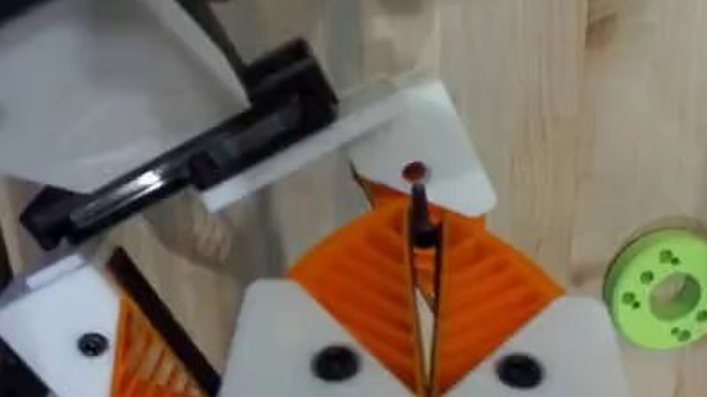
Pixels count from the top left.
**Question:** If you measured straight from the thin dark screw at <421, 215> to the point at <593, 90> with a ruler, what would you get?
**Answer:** 10.5 inches

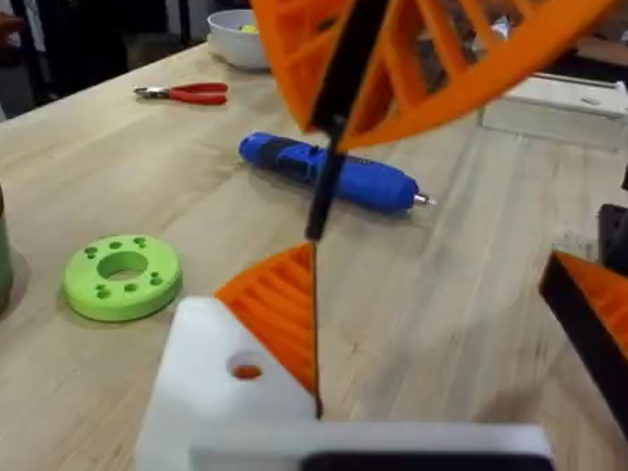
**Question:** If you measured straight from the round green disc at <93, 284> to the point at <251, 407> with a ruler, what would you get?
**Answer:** 11.2 inches

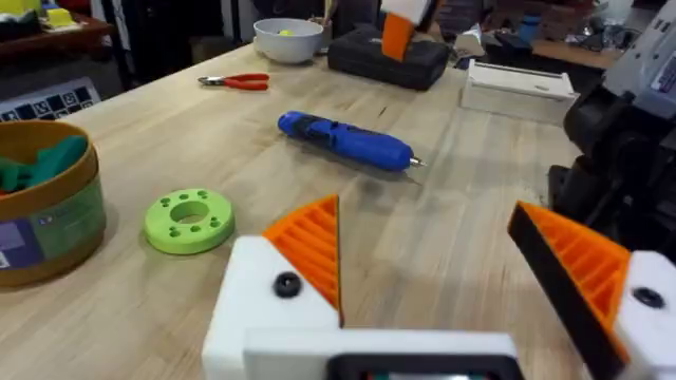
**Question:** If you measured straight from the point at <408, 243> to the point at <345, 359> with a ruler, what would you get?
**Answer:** 12.8 inches

